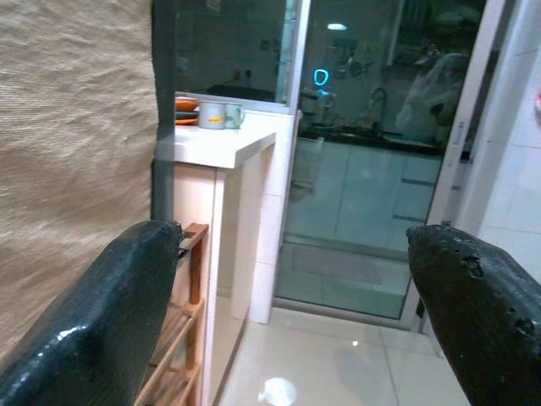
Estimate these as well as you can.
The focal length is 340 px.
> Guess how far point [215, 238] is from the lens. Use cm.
The depth is 71.8 cm.
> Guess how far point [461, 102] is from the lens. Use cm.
The depth is 109.6 cm.
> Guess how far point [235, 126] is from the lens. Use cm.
The depth is 102.9 cm.
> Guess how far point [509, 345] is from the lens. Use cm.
The depth is 6.2 cm.
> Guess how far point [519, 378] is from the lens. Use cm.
The depth is 6.0 cm.
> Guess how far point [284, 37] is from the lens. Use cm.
The depth is 106.4 cm.
